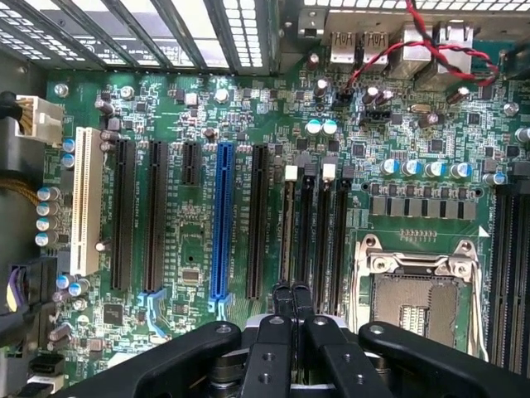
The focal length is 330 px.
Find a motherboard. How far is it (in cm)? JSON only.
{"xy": [210, 188], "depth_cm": 19.7}
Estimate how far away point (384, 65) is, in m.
0.18
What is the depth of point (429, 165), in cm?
18.6
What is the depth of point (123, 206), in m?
0.19
